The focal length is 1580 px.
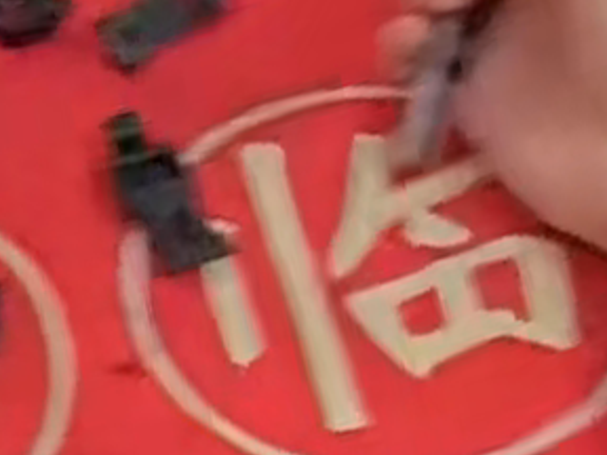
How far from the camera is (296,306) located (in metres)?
0.420

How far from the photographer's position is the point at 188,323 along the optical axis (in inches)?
16.30

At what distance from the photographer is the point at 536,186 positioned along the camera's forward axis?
1.423 ft

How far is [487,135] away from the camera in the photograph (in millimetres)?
444

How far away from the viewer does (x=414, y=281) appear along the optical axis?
42.5 cm

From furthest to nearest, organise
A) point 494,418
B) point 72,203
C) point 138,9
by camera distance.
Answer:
point 138,9
point 72,203
point 494,418

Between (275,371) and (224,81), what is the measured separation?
0.104 meters

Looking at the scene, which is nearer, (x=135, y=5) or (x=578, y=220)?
(x=578, y=220)

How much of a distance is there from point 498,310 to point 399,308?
0.025 meters

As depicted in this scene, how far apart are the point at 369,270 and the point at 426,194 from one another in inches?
1.16

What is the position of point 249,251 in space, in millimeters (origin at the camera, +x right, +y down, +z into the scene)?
(-15, 7, 430)

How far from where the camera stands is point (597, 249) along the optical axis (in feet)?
1.394

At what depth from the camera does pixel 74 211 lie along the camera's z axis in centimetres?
43.7

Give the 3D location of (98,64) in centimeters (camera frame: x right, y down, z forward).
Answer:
(-6.2, -5.0, 47.7)

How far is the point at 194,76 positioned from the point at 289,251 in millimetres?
72

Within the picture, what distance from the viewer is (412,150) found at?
0.448 metres

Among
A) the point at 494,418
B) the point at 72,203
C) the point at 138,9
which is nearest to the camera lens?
the point at 494,418

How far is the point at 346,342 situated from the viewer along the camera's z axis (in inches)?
16.25

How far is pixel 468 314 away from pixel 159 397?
84mm

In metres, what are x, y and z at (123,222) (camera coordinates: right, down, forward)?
(-0.050, -0.001, 0.436)

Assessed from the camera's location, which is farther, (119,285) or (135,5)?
(135,5)

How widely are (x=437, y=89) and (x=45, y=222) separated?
0.377 feet
